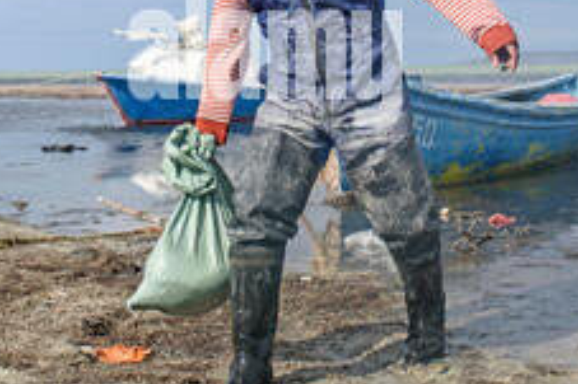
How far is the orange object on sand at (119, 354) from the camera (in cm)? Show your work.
Edge pixels: (93, 354), (150, 354)
Actual span ≈ 27.6 cm
Span in pixels = 150 - 93 = 57 px
Focal length ≈ 880 px
Distance = focal length · actual span / span in pixels = 880 · 27.6 / 57 = 426.1 cm
